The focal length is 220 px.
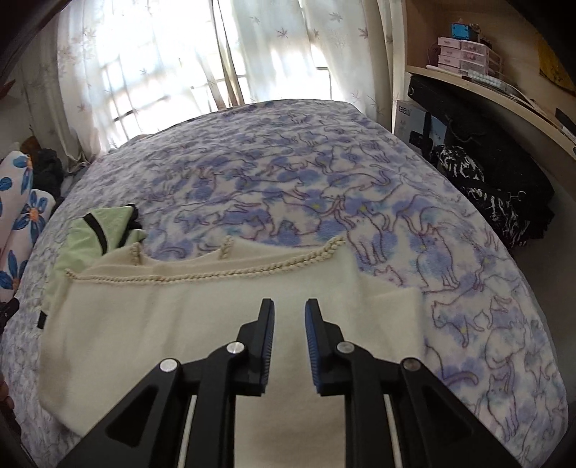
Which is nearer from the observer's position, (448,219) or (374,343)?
(374,343)

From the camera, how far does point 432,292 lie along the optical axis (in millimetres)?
249

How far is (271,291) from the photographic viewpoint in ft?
0.88

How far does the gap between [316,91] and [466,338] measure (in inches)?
49.99

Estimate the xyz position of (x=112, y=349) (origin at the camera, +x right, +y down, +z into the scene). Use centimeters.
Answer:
(-23.7, 13.7, 20.3)

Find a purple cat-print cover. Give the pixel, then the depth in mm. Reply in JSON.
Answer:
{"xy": [324, 187], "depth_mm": 415}

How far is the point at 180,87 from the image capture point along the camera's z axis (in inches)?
33.06

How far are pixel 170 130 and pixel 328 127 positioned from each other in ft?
2.67

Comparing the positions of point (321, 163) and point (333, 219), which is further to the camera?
point (321, 163)

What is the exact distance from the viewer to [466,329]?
0.20 metres

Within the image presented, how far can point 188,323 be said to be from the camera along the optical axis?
0.771ft

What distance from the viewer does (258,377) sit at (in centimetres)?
6.8

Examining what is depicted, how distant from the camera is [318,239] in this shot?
0.34 m

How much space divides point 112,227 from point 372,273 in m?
0.47

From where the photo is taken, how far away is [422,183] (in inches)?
14.69

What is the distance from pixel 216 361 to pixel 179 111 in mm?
1329

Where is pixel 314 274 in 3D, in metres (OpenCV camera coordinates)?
(0.033, 0.034, 0.281)

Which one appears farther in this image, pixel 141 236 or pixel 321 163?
pixel 321 163
